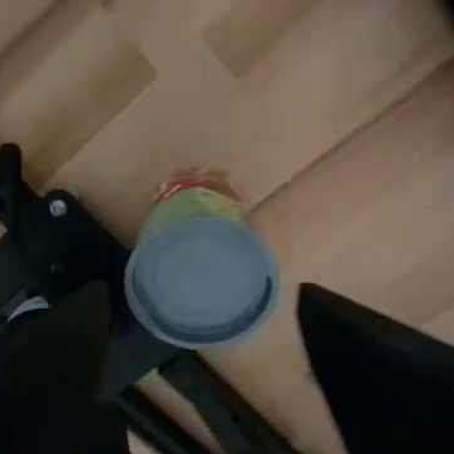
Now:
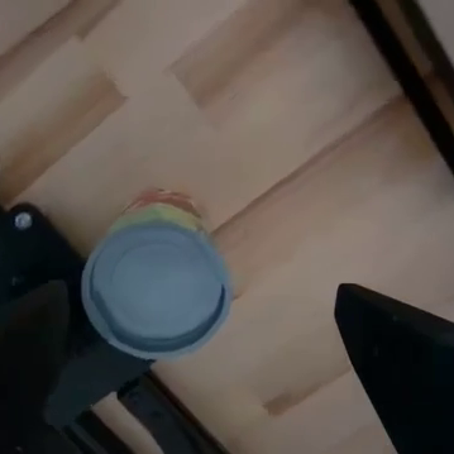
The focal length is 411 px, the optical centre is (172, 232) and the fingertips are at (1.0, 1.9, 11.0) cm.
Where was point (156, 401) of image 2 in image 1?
[197, 378]
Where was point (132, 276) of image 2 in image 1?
[173, 270]
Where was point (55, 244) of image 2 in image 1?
[91, 228]
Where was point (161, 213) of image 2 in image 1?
[200, 203]
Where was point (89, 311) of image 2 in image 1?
[132, 305]
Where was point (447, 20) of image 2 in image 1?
out of view
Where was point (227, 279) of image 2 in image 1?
[272, 266]
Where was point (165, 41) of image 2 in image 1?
[197, 6]
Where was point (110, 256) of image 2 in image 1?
[152, 252]
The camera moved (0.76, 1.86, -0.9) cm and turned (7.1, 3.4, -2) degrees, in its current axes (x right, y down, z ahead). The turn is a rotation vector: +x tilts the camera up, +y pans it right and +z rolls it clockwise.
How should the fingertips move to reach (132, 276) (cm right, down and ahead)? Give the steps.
Match in image 1: (173, 270)
Lens distortion: small
Corrected for the turn = (173, 270) rotated by (-7.1, -3.4, 2) degrees = (146, 322)
Disparity in y = 322 - 276 = 46 px
Pixels from centre = 322 - 232 = 90 px
Depth = (focal length · move down - pixels from centre · move ahead) / disparity = (411 · 1.86 - 90 · (-0.9)) / 46 = (764.46 - (-81)) / 46 = 845.46 / 46 = 18.4 cm
Right of the camera = (x - centre x) · depth / focal length = (132 - 172) · 18.4 / 411 = -1.8 cm
Down from the camera = (y - centre y) · depth / focal length = (276 - 232) · 18.4 / 411 = 2.0 cm
From the fingertips = (right, down, depth) - fingertips = (-1.8, 2.0, 18.4) - (1.0, 1.9, 11.0) = (-2.8, 0.1, 7.4) cm
Between the fingers? no
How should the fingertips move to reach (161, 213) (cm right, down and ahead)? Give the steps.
Match in image 1: (200, 203)
Lens distortion: small
Corrected for the turn = (200, 203) rotated by (-7.1, -3.4, 2) degrees = (176, 255)
Disparity in y = 255 - 213 = 42 px
Pixels from centre = 255 - 232 = 23 px
Depth = (focal length · move down - pixels from centre · move ahead) / disparity = (411 · 1.86 - 23 · (-0.9)) / 42 = (764.46 - (-20.7)) / 42 = 785.16 / 42 = 18.7 cm
Right of the camera = (x - centre x) · depth / focal length = (161 - 172) · 18.7 / 411 = -0.5 cm
Down from the camera = (y - centre y) · depth / focal length = (213 - 232) · 18.7 / 411 = -0.9 cm
From the fingertips = (right, down, depth) - fingertips = (-0.5, -0.9, 18.7) - (1.0, 1.9, 11.0) = (-1.5, -2.8, 7.7) cm
Between the fingers? no
